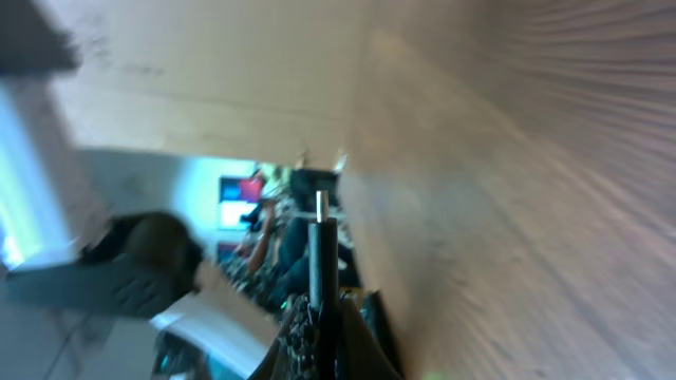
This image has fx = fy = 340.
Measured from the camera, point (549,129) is 264 mm away.
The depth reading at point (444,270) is 385 mm.
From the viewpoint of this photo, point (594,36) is 236 mm away.
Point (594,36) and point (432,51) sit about 245 mm from each other.
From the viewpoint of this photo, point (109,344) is 3853 mm away.
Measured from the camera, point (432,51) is 462 mm away.
